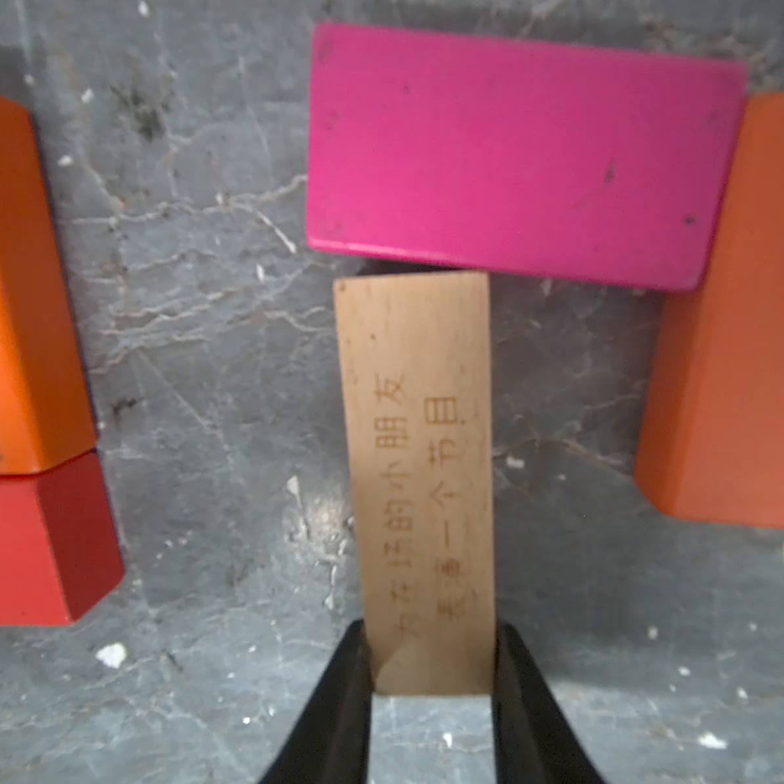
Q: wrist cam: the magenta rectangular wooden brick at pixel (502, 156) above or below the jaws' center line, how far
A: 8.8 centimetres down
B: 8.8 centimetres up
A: B
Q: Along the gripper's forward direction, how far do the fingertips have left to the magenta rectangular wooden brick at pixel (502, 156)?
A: 1.0 centimetres.
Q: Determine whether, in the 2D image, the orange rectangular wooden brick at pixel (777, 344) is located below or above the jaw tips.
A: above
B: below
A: A
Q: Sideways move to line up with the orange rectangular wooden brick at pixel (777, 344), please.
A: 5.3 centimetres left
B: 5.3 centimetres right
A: B
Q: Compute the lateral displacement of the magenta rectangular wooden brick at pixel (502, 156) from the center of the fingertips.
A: 0.9 centimetres right.
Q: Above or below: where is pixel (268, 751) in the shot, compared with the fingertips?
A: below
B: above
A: A
